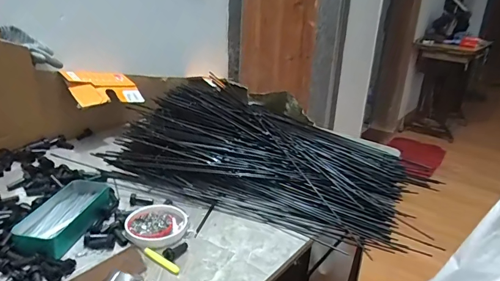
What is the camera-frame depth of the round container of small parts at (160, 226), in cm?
57.9
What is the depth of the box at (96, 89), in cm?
86.1
